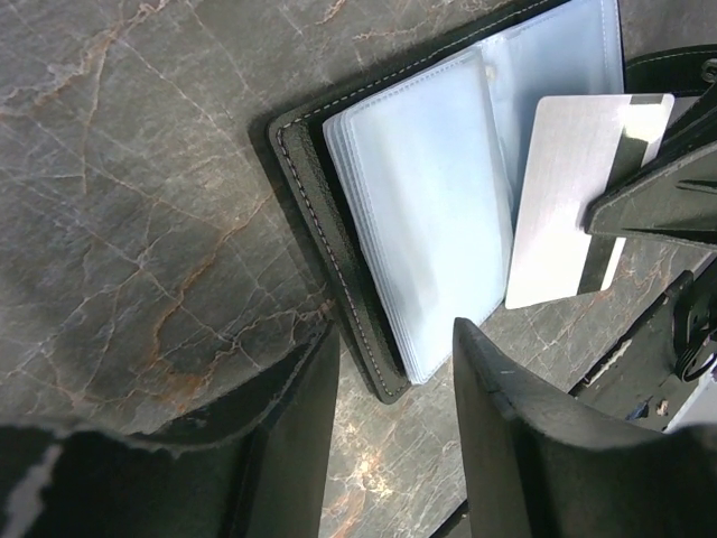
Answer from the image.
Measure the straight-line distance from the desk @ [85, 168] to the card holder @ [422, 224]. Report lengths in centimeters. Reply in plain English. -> Around 8.9 cm, point to point.
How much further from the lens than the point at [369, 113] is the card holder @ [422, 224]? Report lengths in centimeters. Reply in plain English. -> 2.0 cm, approximately.
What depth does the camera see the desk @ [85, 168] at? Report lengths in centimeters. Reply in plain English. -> About 10.8 cm from the camera.
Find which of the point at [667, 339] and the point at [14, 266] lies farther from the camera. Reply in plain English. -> That would be the point at [667, 339].
